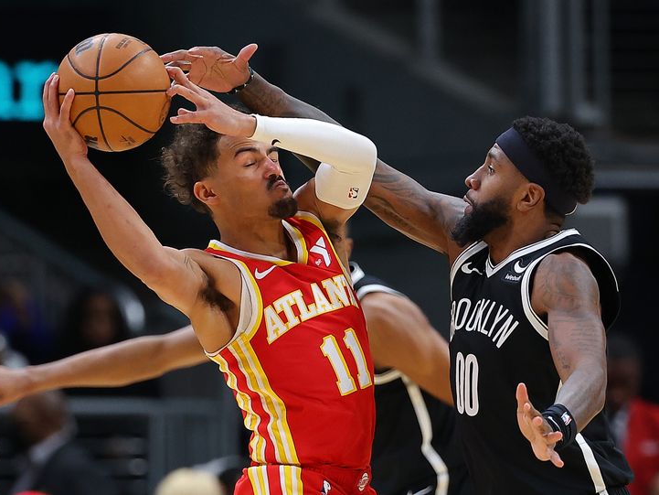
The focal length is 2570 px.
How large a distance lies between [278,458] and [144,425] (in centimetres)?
1158

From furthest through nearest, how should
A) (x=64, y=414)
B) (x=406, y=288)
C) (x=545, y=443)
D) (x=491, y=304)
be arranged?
1. (x=406, y=288)
2. (x=64, y=414)
3. (x=491, y=304)
4. (x=545, y=443)

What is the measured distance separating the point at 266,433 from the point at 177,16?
56.9ft

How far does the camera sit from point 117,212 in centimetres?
882

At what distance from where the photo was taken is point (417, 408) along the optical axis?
11.8 meters

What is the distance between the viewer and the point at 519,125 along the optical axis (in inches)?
385

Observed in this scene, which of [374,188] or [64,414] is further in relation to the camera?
[64,414]

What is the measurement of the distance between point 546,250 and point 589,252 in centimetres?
16

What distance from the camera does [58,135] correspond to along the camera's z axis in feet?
29.4

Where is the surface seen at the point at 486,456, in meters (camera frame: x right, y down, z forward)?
(0.58, 0.77, 9.53)

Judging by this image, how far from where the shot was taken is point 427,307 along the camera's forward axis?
2339 centimetres

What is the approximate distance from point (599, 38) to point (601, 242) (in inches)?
92.0

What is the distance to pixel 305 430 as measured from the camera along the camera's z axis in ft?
31.1

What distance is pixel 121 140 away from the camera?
9267 mm

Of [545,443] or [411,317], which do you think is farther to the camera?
[411,317]

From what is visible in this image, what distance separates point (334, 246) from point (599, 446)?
5.16 feet

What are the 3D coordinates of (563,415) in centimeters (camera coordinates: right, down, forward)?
(73, 52, 802)

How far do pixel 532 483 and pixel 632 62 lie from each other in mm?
17296

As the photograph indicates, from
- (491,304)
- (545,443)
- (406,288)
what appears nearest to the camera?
(545,443)

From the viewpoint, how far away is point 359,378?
31.8 ft

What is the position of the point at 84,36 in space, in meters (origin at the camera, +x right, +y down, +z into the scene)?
(-2.46, -2.12, 25.87)

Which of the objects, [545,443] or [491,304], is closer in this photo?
[545,443]

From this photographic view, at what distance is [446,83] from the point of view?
25.2 metres
